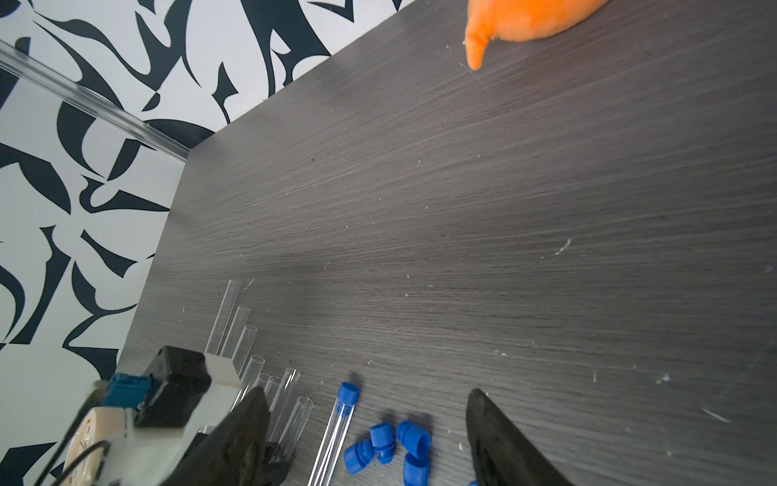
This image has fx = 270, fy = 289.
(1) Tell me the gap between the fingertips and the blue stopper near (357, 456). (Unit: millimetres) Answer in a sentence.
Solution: The separation between the fingertips and the blue stopper near (357, 456) measures 134 millimetres.
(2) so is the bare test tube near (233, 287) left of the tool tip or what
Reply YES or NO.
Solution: YES
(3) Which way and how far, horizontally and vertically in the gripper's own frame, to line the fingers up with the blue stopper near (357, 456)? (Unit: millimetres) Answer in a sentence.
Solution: Aligning the claw with the blue stopper near (357, 456) in gripper coordinates takes 13 millimetres to the left and 125 millimetres down.
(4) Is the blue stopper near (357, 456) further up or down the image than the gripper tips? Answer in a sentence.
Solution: In the image, the blue stopper near (357, 456) appears further down.
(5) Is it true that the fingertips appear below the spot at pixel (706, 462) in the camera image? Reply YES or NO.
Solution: NO.
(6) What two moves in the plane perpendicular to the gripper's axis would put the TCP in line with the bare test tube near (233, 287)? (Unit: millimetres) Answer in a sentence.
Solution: The sideways and vertical offset from the gripper's axis to the bare test tube near (233, 287) is 207 millimetres to the left and 138 millimetres down.
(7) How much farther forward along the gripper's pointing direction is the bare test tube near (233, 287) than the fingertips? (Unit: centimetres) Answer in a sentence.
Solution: In the pointing direction, the distance still to close between the jaws and the bare test tube near (233, 287) is 26.1 centimetres.
